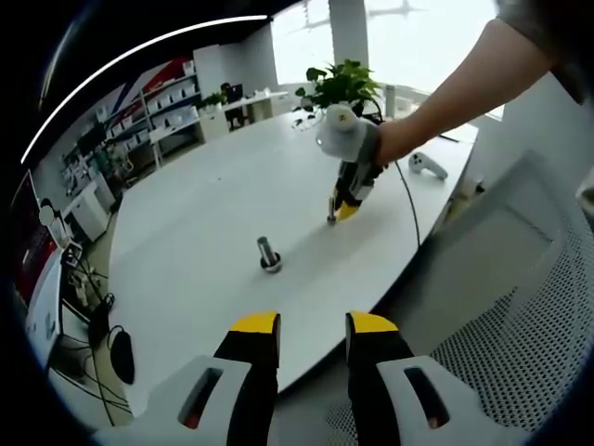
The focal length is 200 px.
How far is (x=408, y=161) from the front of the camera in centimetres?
53.3

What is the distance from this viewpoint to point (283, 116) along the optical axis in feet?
3.90

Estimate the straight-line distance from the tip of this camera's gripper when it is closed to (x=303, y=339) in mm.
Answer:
159

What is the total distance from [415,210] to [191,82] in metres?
5.73

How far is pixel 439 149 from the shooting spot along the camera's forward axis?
0.67 meters

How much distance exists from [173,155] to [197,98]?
1674 millimetres

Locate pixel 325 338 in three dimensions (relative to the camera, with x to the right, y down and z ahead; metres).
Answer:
(0.022, 0.155, 0.241)

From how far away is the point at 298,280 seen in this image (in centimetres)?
31.4

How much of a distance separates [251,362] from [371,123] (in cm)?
29.4

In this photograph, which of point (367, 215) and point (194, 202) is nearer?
point (367, 215)

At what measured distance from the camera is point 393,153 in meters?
0.26

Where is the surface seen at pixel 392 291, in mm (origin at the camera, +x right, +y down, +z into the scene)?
(135, 105, 289)

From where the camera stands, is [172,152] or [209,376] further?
[172,152]

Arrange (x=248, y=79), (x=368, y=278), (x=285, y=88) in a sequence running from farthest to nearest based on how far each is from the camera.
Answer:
(x=248, y=79) → (x=285, y=88) → (x=368, y=278)

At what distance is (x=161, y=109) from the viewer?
3.19 metres

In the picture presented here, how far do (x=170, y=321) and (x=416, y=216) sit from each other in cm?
54.4

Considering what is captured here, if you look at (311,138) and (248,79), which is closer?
(311,138)

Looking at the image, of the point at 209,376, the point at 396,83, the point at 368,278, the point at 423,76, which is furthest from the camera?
the point at 396,83

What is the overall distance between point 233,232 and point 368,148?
321mm

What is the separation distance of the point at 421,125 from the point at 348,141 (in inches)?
4.47

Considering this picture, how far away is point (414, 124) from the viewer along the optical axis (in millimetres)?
226

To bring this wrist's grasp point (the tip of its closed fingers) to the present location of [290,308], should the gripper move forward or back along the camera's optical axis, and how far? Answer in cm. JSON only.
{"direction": "forward", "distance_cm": 15.5}

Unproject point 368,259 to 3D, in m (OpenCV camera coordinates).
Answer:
(0.102, 0.058, 0.329)

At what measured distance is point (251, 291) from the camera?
0.30m

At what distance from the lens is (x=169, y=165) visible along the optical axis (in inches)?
33.39

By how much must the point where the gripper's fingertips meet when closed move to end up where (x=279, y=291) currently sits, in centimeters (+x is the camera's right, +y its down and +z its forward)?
(-4.5, 5.4, 17.8)

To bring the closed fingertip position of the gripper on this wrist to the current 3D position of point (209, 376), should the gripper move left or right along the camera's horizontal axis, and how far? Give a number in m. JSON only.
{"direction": "left", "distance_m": 0.034}
